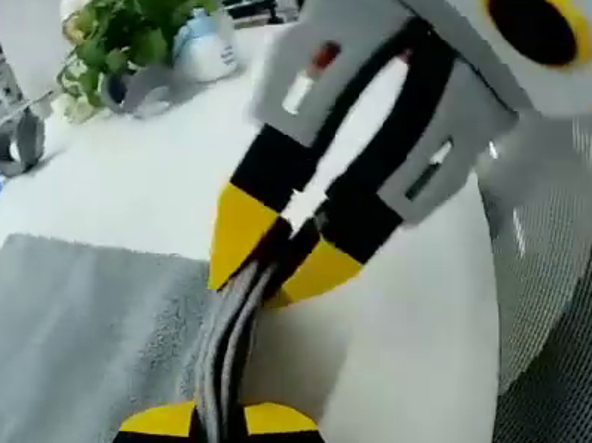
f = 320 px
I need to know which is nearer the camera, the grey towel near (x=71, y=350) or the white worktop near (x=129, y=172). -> The grey towel.
